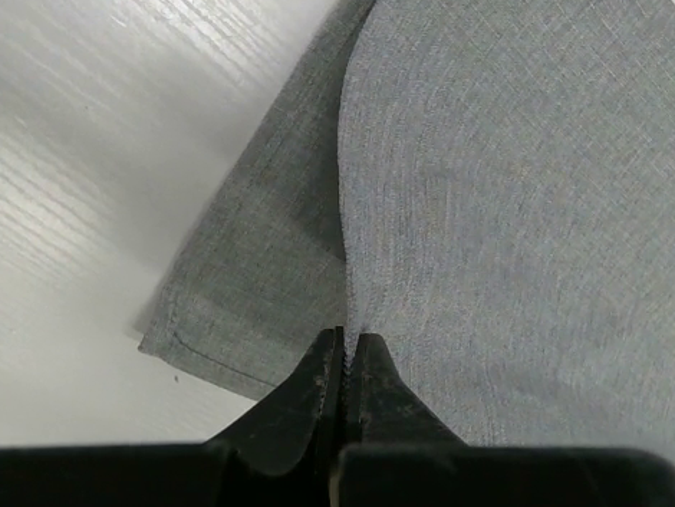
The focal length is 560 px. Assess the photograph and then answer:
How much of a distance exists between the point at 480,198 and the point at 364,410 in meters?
0.174

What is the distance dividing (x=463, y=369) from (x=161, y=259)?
0.144 metres

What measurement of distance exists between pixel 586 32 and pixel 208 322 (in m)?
0.203

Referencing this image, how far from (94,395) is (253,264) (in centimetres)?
8.2

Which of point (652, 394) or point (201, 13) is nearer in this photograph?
point (201, 13)

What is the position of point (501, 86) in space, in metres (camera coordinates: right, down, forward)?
(0.070, -0.071, 0.238)

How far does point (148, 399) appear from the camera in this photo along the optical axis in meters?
0.234

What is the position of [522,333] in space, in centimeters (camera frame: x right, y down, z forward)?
(9.1, 3.9, 26.9)

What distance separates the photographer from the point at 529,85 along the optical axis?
240 millimetres

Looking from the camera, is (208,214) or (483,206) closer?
(208,214)

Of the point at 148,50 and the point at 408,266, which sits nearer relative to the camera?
the point at 148,50

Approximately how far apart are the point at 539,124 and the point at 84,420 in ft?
0.753

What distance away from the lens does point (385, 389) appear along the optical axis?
9.9 cm

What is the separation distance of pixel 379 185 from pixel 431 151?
0.026 metres

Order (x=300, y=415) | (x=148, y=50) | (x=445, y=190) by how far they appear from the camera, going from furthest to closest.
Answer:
(x=445, y=190) > (x=148, y=50) > (x=300, y=415)

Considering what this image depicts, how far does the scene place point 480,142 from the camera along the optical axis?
241 mm

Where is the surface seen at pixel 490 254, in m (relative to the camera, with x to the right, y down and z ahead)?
(0.070, 0.001, 0.253)

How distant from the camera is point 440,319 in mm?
254

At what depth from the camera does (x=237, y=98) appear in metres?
0.211

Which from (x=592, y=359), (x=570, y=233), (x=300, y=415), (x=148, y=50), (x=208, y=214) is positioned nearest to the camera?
(x=300, y=415)

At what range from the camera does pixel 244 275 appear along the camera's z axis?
0.230 m

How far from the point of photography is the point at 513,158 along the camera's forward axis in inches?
9.72

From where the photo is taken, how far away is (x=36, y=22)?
190 millimetres
